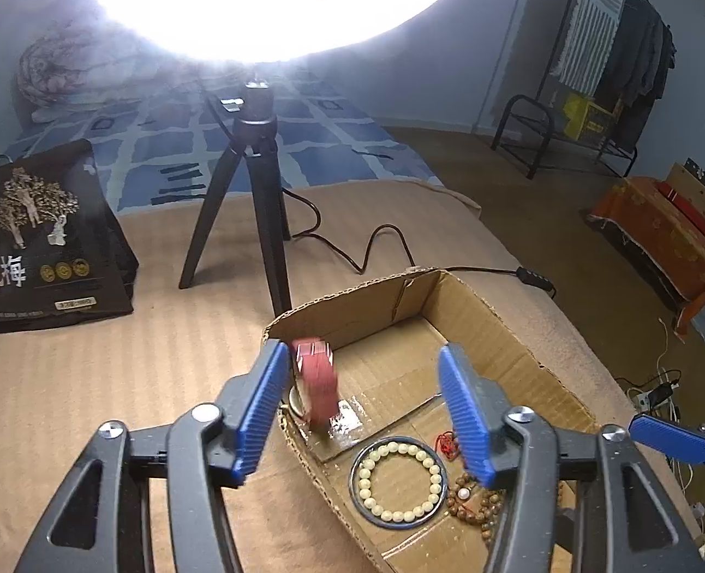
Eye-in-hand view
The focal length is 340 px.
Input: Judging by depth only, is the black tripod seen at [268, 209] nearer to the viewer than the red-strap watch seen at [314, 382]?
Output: no
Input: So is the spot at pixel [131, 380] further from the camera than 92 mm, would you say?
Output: yes
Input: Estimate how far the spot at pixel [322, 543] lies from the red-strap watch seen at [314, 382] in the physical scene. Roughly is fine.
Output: about 12 cm
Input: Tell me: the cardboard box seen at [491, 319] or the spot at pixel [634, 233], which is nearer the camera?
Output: the cardboard box seen at [491, 319]
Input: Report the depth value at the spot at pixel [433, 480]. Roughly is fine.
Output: about 21 cm
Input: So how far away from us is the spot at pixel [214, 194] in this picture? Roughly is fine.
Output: about 25 cm
